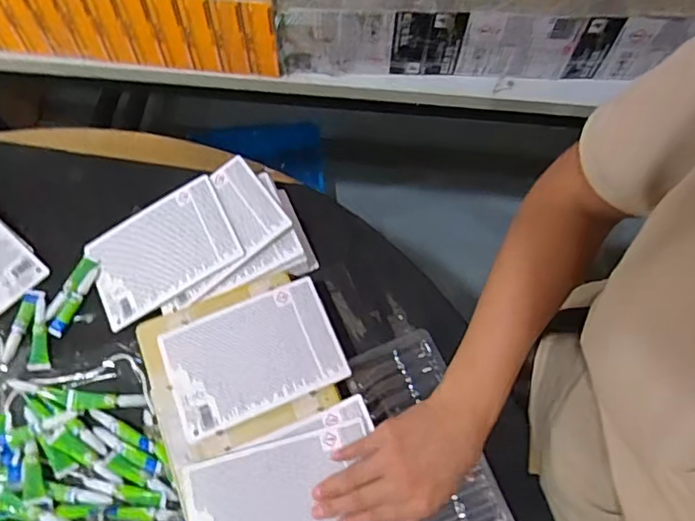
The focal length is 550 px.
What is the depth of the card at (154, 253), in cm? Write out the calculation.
Edges: (97, 290), (226, 214)
True size ≈ 17.0 cm
Size in the image = √((226 − 97)² + (290 − 214)²) = 150 px
Depth = focal length × true size ÷ size in the image = 550 × 17.0 ÷ 150 = 62.3 cm
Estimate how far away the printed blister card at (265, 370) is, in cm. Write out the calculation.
Edges: (171, 392), (331, 324)
True size ≈ 17.6 cm
Size in the image = √((331 − 171)² + (392 − 324)²) = 174 px
Depth = focal length × true size ÷ size in the image = 550 × 17.6 ÷ 174 = 55.6 cm
